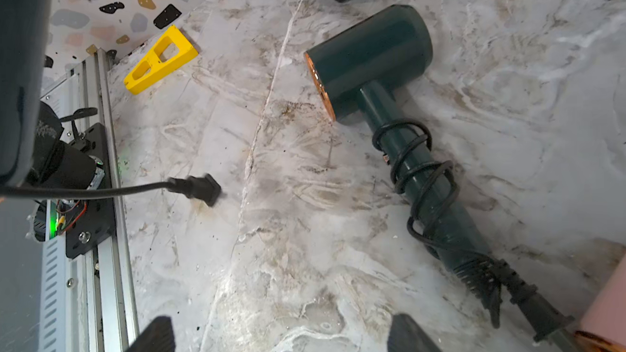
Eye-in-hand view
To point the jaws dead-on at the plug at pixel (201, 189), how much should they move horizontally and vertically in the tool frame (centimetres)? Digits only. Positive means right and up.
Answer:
-9.4, -11.1
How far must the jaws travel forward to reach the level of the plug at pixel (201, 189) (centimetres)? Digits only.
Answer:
24.3
